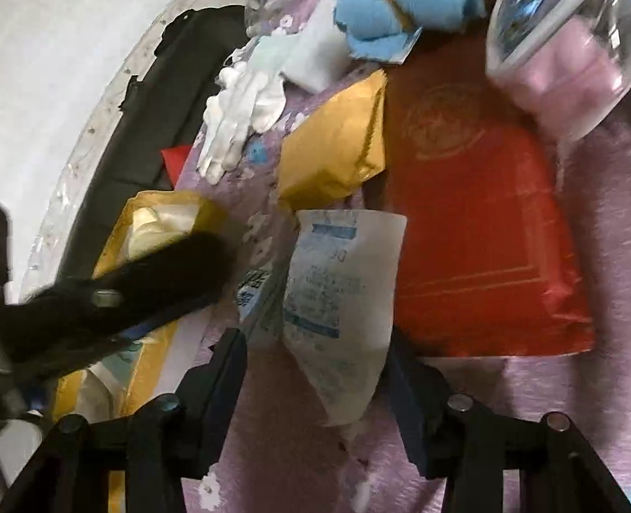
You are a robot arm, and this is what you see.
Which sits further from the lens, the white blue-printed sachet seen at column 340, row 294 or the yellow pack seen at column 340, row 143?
the yellow pack
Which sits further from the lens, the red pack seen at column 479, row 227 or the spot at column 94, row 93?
the spot at column 94, row 93
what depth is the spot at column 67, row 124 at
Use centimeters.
98.4 cm
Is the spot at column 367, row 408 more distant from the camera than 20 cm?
no
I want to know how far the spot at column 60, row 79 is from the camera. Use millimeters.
921 mm
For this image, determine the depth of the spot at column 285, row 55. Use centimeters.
27.9 cm
